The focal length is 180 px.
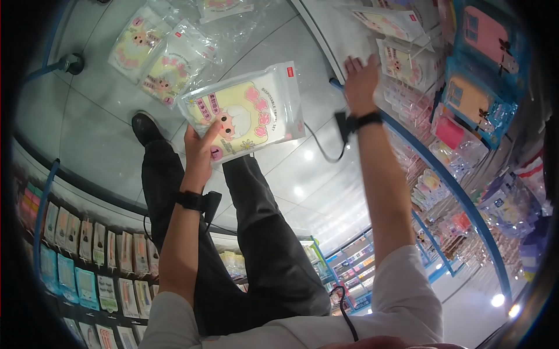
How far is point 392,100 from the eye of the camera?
0.646 metres

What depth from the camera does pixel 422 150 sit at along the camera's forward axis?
1.546 feet

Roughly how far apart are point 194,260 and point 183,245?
4.5cm

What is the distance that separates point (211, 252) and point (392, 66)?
2.983ft

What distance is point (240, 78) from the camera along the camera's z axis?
32.3 centimetres

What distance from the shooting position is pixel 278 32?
555 millimetres

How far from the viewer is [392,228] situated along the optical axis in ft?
0.793

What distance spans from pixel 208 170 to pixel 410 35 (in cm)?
63.4

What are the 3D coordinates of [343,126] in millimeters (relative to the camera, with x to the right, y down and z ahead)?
(119, -75, 349)

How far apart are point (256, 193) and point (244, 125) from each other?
22.0 cm

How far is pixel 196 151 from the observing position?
32.8cm

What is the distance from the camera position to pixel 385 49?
19.57 inches

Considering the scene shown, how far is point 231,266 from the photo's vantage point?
46.31 inches

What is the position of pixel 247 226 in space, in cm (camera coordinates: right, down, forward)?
(-11.2, 18.6, 49.5)

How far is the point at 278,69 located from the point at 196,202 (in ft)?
1.071

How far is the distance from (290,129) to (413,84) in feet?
1.797

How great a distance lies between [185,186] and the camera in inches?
12.87

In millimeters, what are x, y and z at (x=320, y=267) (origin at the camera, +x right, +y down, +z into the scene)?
(569, 1694, 2508)
